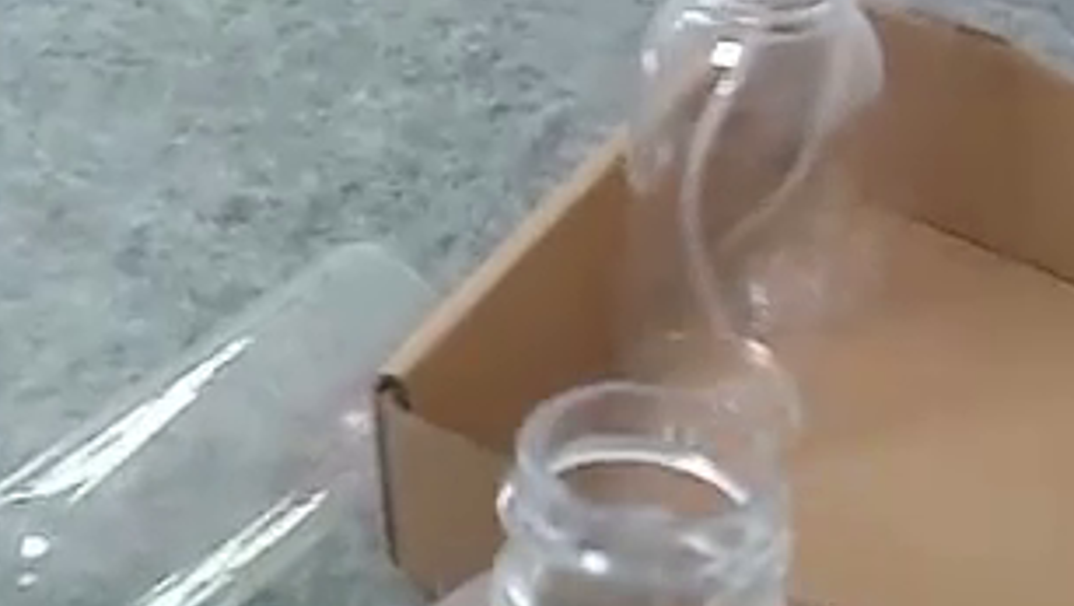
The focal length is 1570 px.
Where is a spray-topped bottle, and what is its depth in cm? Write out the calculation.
Pixel: (757, 50)
Edge pixels: (648, 36), (871, 50)
Size in the image = √((871 - 648)² + (50 - 36)²) = 223 px
Actual size ≈ 3.9 cm
Depth = focal length × actual size / size in the image = 1570 × 3.9 / 223 = 27.5 cm
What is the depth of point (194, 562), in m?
0.296
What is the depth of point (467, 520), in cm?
26.6
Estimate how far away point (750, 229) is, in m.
0.285
